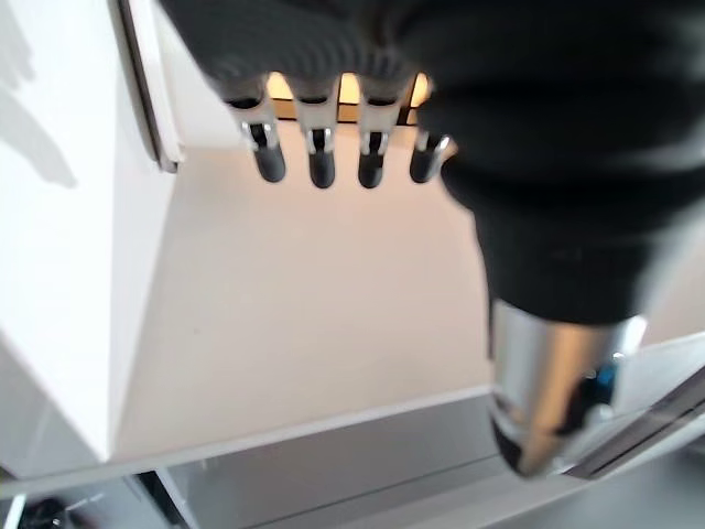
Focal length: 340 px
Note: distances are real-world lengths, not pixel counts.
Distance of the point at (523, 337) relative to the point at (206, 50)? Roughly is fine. 92 millimetres
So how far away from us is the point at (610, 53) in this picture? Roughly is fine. 44 millimetres
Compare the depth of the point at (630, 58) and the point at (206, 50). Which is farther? the point at (206, 50)
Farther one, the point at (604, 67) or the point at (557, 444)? the point at (557, 444)
